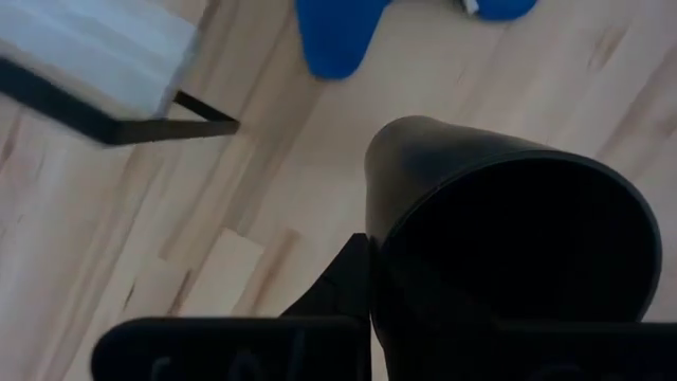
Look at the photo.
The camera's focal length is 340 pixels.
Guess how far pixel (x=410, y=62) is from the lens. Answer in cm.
28.6
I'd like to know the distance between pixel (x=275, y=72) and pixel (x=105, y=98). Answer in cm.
16.2
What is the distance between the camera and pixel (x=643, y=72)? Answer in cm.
30.2
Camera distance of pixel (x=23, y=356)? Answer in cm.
31.8
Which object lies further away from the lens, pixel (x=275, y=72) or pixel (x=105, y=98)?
pixel (x=275, y=72)
